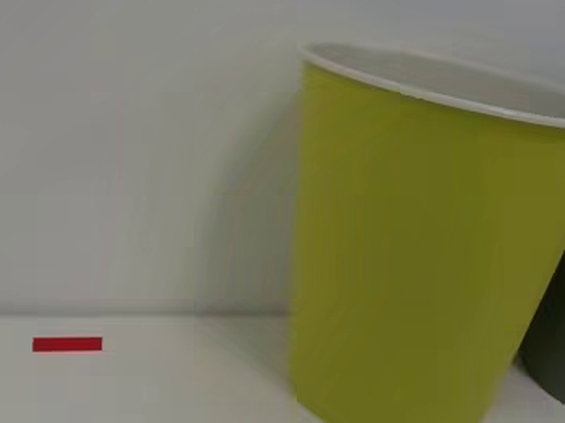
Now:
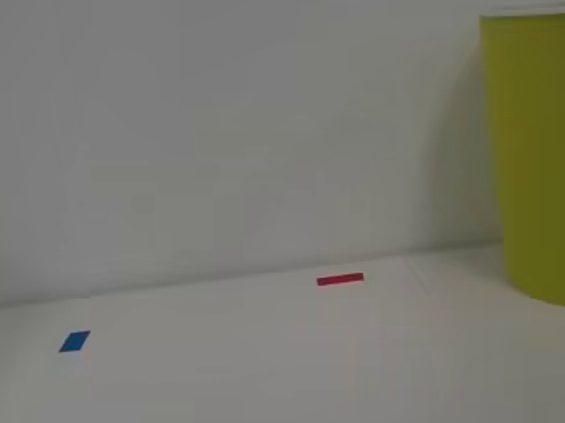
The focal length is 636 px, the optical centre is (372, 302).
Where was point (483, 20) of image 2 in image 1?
[309, 67]
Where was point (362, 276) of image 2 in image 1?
[99, 344]
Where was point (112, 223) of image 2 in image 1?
out of view
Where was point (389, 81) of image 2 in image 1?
[174, 99]
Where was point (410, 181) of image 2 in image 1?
[185, 229]
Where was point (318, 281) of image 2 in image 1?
[35, 343]
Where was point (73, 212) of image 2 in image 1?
out of view
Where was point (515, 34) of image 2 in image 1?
[345, 103]
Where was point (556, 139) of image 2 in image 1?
[373, 245]
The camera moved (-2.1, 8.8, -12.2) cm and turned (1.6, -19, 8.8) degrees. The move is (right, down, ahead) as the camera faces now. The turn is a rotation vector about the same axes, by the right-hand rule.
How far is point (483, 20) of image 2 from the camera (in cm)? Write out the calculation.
Same point in image 1: (309, 67)
Lens distortion: small
Without the rotation = (309, 67) rotated by (-1.6, 19, -8.8) degrees = (487, 80)
Disparity in y = 80 − 20 = 60 px
Pixels from centre = 80 − 302 = -222 px
Depth = (focal length × move down − pixels from centre × move ahead) / disparity = (636 × 8.8 − (-222) × (-12.2)) / 60 = (5596.8 − 2708.4) / 60 = 2888.4 / 60 = 48.1 cm
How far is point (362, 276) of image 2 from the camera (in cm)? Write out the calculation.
Same point in image 1: (99, 344)
Lens distortion: small
Without the rotation = (99, 344) rotated by (-1.6, 19, -8.8) degrees = (334, 381)
Disparity in y = 381 − 276 = 105 px
Pixels from centre = 381 − 302 = 79 px
Depth = (focal length × move down − pixels from centre × move ahead) / disparity = (636 × 8.8 − 79 × (-12.2)) / 105 = (5596.8 − (-963.8)) / 105 = 6560.6 / 105 = 62.5 cm
